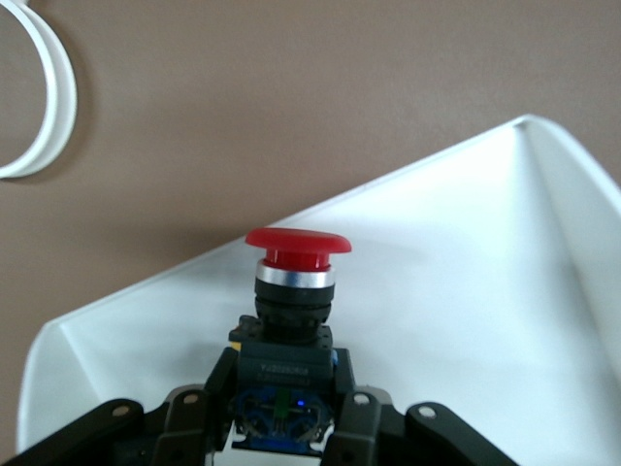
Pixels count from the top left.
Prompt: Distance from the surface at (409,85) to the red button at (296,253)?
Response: 22.9 centimetres.

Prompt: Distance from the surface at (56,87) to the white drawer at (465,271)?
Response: 35.5 centimetres.

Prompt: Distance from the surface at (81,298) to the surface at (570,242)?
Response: 40.4 centimetres.

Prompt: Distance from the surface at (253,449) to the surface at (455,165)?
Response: 14.1 centimetres.

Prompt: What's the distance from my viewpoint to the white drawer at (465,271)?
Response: 18.1 centimetres.

